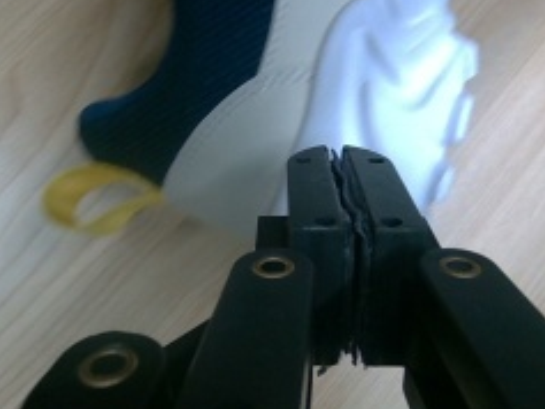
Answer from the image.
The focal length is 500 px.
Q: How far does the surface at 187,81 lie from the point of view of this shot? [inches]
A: 5.6 inches
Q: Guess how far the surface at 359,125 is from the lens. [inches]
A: 5.4 inches
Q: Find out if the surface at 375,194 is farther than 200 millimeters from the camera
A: no
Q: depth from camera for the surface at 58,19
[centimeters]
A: 19.1 centimeters
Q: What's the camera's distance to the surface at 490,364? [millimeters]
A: 57 millimeters
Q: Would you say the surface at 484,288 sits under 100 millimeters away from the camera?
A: yes
